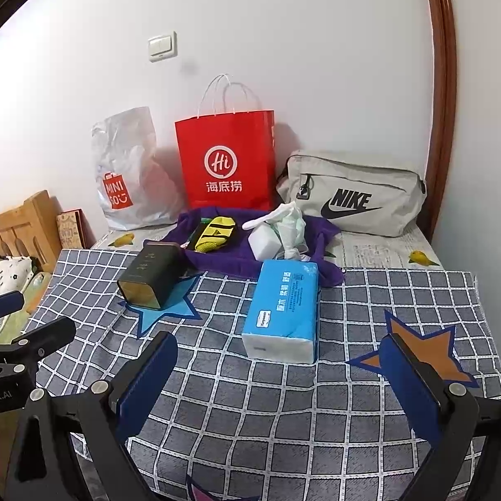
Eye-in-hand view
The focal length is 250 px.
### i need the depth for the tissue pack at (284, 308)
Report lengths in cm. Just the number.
32

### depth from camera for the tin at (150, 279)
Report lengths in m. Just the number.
0.37

